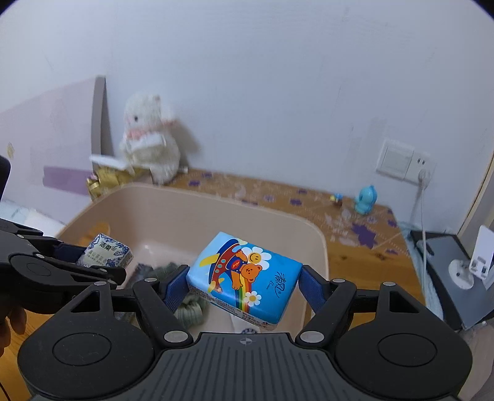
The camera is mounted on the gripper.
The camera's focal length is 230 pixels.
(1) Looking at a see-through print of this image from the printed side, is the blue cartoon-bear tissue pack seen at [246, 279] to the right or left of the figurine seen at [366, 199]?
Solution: Left
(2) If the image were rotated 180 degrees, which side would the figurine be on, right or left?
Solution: Left
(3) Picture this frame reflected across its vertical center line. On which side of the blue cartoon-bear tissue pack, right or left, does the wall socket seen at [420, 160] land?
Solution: Left
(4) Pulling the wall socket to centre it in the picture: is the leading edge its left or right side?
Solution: Left
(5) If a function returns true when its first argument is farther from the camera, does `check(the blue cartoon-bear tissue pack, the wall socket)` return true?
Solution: No
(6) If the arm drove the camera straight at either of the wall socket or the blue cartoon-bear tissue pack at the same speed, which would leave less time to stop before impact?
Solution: The blue cartoon-bear tissue pack
